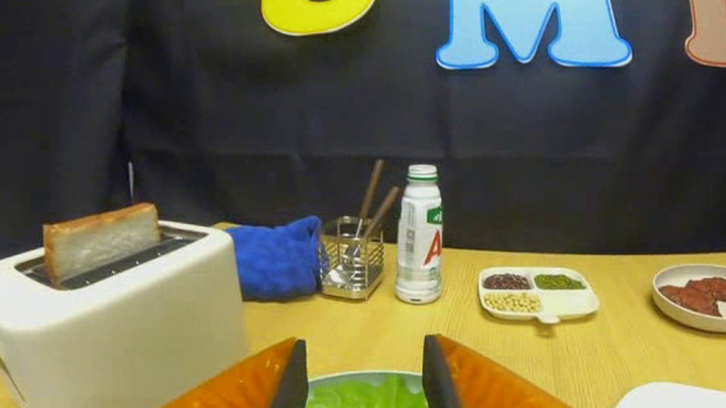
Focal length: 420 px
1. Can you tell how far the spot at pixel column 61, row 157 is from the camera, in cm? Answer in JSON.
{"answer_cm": 86.7}
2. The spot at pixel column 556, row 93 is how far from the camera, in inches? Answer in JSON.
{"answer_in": 25.8}
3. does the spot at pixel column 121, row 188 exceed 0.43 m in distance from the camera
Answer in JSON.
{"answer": true}
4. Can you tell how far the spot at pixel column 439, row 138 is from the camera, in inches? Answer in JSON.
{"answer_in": 29.2}
